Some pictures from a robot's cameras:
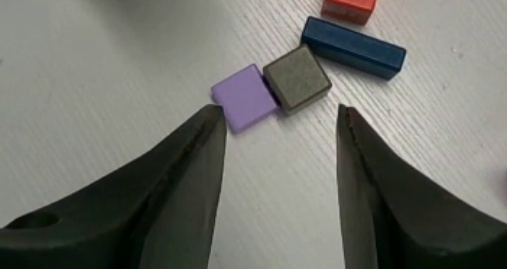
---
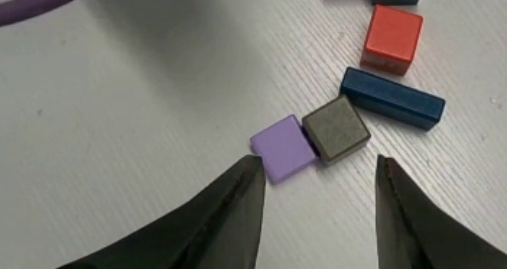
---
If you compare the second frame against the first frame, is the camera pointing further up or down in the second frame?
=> up
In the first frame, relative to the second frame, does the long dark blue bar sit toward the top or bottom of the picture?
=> top
